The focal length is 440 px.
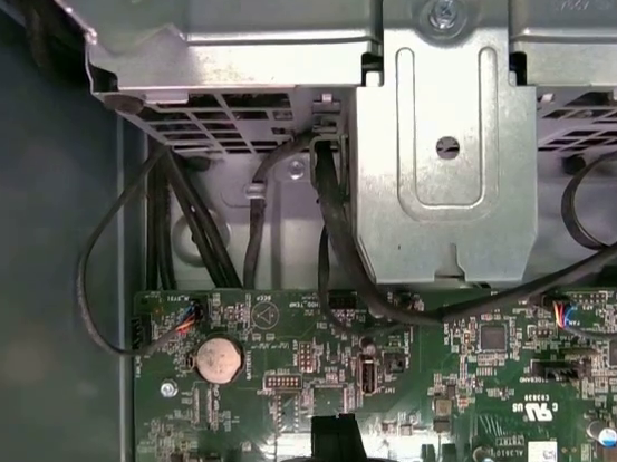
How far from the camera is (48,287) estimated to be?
0.470 ft

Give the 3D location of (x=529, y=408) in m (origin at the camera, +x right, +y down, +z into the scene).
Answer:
(0.100, 0.080, 0.194)

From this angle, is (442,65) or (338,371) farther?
(338,371)

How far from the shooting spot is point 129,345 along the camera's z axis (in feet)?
0.631

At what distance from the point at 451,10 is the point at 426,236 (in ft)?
0.199

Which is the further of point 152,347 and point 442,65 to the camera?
point 152,347

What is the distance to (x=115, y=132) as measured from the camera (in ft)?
0.628

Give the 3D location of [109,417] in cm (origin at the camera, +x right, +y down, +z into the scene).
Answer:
(-8.3, 7.8, 18.1)

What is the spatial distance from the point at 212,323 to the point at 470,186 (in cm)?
13.0

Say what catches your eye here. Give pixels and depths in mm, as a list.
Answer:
- green board (458,356): 196 mm
- round battery (218,359): 192 mm
- metal cage (446,179): 117 mm

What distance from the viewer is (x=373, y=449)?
0.194 meters

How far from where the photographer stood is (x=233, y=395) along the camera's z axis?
0.645 ft

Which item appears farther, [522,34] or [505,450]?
[505,450]

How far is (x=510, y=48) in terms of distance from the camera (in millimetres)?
121

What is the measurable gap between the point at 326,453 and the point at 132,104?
4.55 inches

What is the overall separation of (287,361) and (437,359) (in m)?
0.068

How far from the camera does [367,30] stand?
0.120 m

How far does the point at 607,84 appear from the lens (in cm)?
12.0
